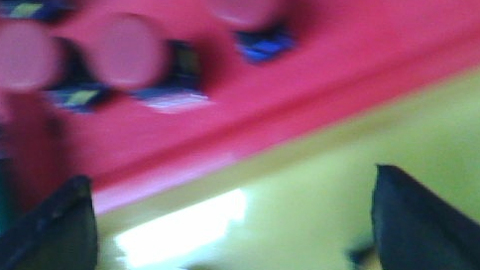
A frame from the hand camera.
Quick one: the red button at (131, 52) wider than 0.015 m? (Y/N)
Y
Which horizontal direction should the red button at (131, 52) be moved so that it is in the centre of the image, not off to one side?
right
